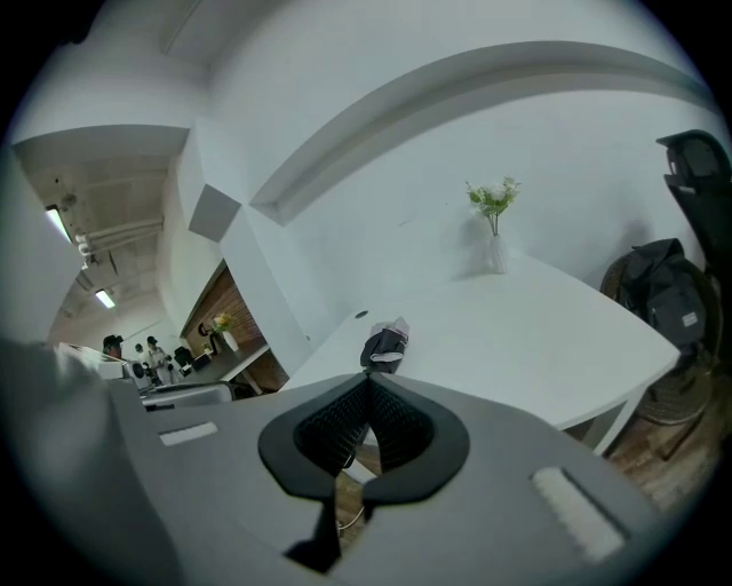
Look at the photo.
How far away from the viewer does pixel (440, 223) sit, in centimeters?
58.6 cm, roughly.
Does the gap between the lens and pixel (437, 278) exceed 100 cm?
No.
How far from the camera would you say pixel (396, 277) is, in centimeters?
That's 73.0 cm.
